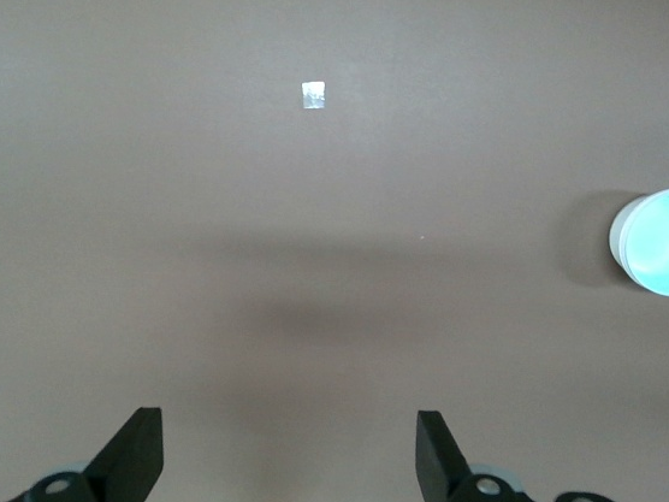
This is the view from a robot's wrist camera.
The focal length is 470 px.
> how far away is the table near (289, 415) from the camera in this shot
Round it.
0.63 m
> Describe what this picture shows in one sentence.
A plain grey-brown surface seen from above, with a small shiny square near the top, a round white container with a pale aqua inside at the right edge, and two dark gripper fingers at the bottom.
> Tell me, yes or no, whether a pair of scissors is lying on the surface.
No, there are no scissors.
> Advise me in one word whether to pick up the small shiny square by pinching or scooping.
Pinching
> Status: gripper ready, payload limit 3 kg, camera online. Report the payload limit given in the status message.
The payload limit is 3 kg.
